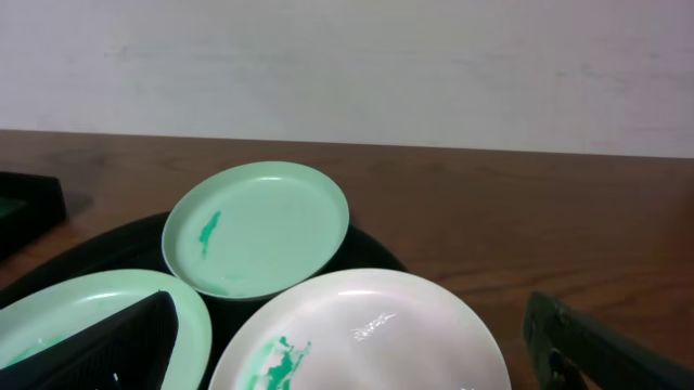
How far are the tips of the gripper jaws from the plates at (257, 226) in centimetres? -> 29.4 cm
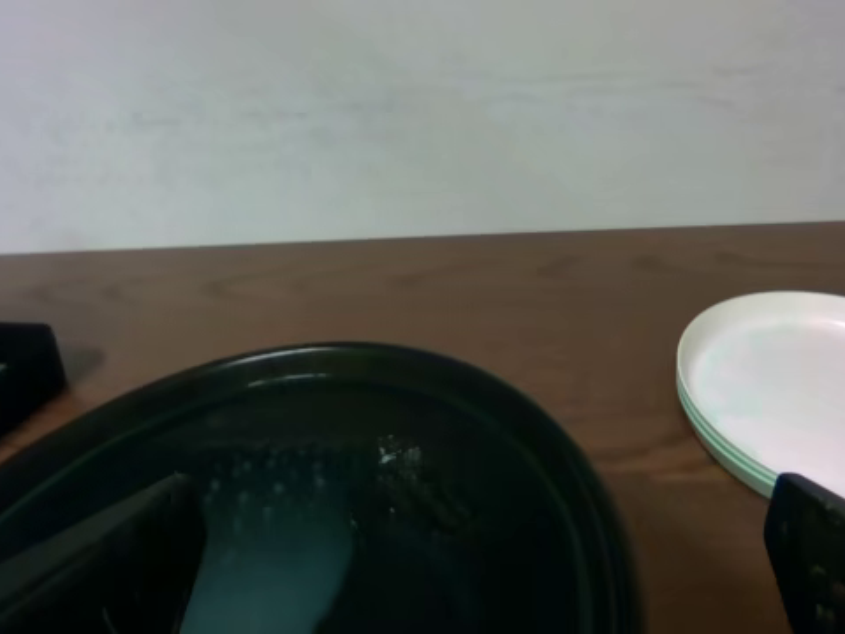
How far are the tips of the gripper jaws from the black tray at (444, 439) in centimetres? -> 25.5 cm
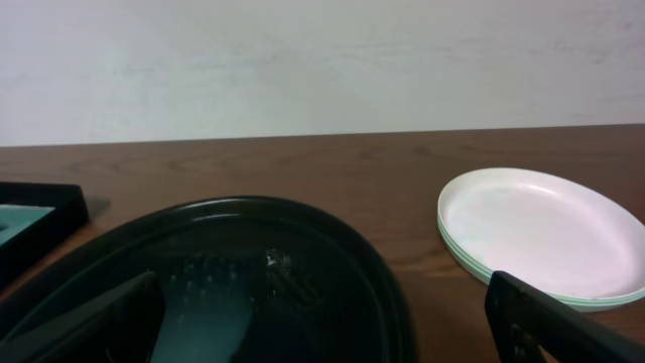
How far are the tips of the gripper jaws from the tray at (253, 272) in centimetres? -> 24.7 cm
